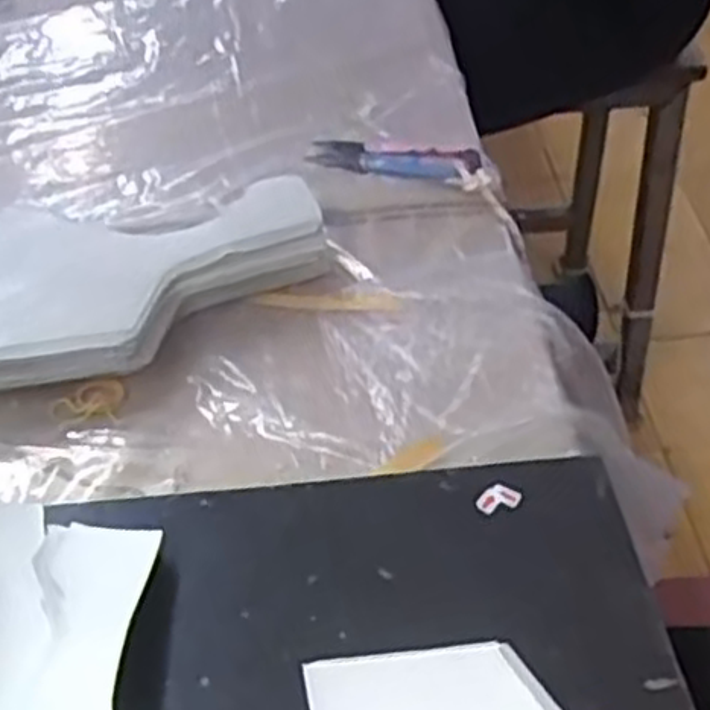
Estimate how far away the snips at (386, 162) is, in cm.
56.2
